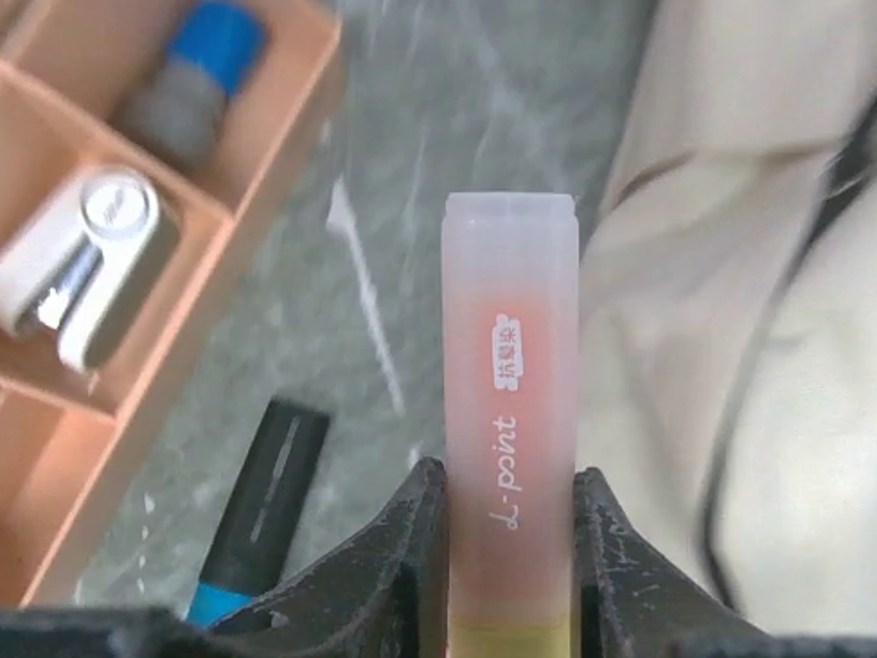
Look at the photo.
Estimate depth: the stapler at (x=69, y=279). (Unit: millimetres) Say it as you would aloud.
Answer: two hundred forty-seven millimetres
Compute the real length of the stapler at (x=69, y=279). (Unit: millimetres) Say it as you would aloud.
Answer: sixty-two millimetres
